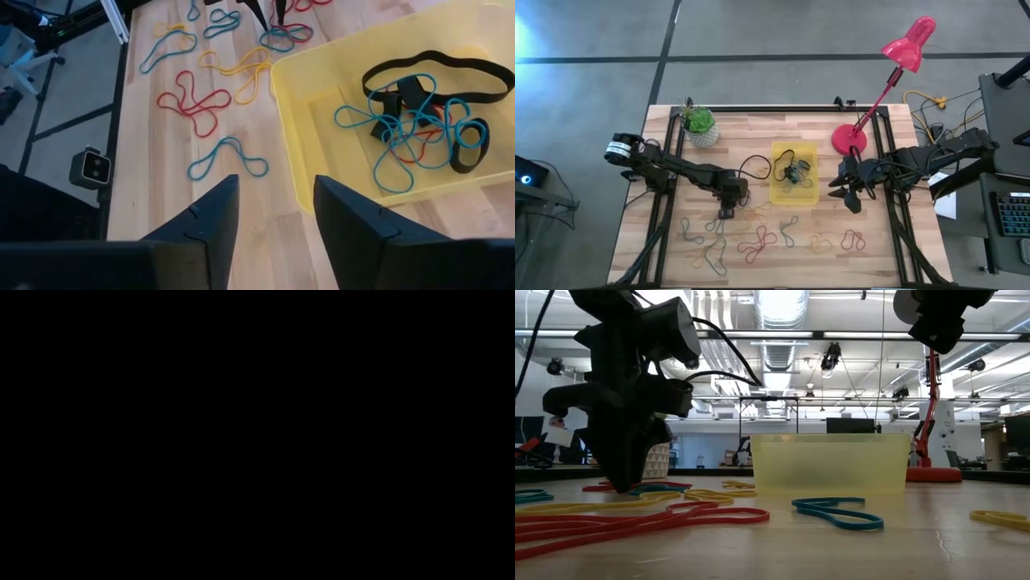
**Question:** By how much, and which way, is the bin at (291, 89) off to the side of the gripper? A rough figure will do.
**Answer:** Looks like 4 cm right.

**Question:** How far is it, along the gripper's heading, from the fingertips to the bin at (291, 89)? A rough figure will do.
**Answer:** About 25 cm along the axis.

